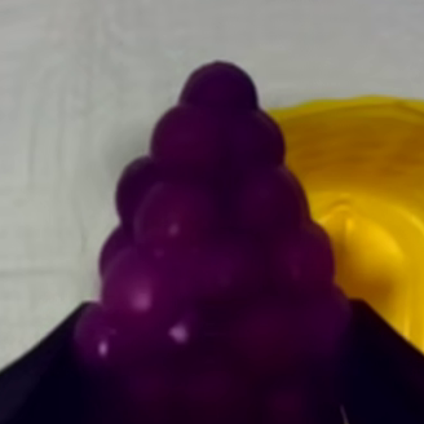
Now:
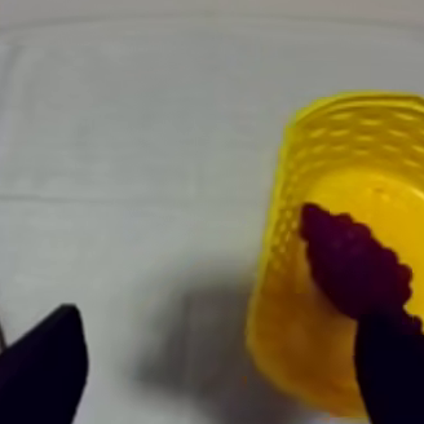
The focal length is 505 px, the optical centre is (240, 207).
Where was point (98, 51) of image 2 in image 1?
out of view
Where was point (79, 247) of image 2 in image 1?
out of view
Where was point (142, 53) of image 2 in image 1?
out of view
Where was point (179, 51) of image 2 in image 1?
[39, 37]
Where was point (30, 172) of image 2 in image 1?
out of view
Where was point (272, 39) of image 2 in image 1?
out of view
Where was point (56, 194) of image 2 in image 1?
out of view
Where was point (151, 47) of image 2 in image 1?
[4, 38]
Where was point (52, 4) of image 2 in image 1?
out of view
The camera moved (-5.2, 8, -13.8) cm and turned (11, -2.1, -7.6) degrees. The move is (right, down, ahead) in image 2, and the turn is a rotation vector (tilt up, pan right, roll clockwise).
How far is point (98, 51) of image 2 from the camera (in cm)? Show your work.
In image 1: out of view, so can't triangulate
Estimated depth ~ 46.3 cm
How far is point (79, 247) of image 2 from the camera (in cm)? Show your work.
In image 1: out of view, so can't triangulate
Estimated depth ~ 40.3 cm
